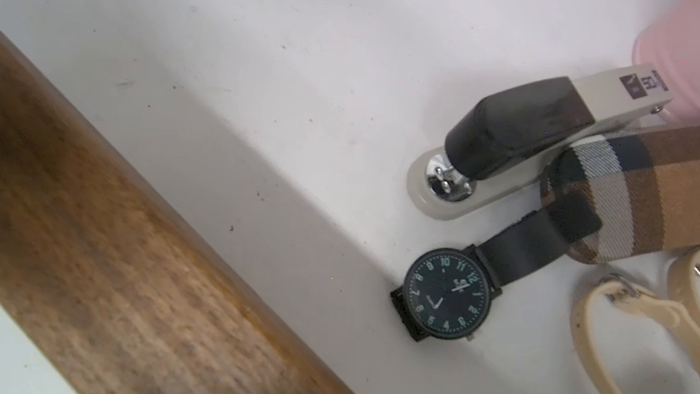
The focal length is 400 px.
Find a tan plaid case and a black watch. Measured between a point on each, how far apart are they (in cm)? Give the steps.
Tan plaid case: at (680, 185), depth ≈ 19.8 cm
Black watch: at (454, 280), depth ≈ 19.2 cm
Difference in the image plane ≈ 12.2 cm
Depth difference = 19.8 - 19.2 = 0.6 cm
Straight-line distance = √(difference in the image plane² + depth difference²) = √(12.2² + 0.6²) = 12.2 cm
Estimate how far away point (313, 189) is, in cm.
21.4
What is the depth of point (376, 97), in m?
0.235
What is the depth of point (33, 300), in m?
0.105
